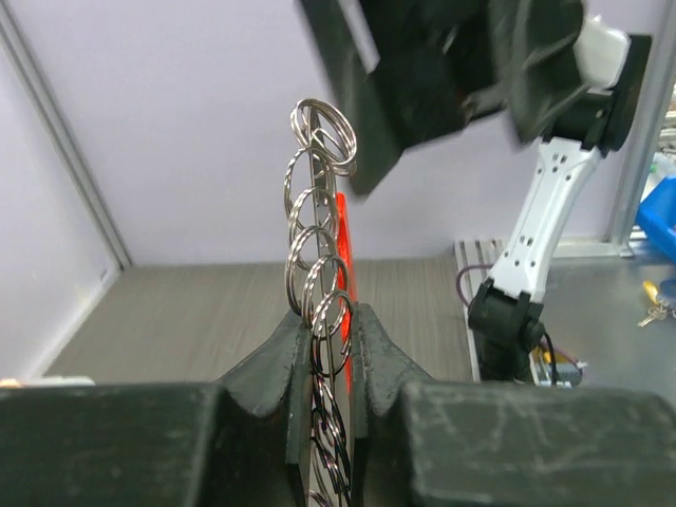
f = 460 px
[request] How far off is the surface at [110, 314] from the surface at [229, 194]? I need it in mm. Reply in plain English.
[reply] Between the surface at [229, 194] and the surface at [110, 314], the distance is 326 millimetres.
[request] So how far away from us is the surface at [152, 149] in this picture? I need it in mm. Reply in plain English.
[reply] The surface at [152, 149] appears at a camera distance of 861 millimetres.
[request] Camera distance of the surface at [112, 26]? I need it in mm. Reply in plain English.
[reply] The distance between the camera and the surface at [112, 26] comes out to 740 millimetres.
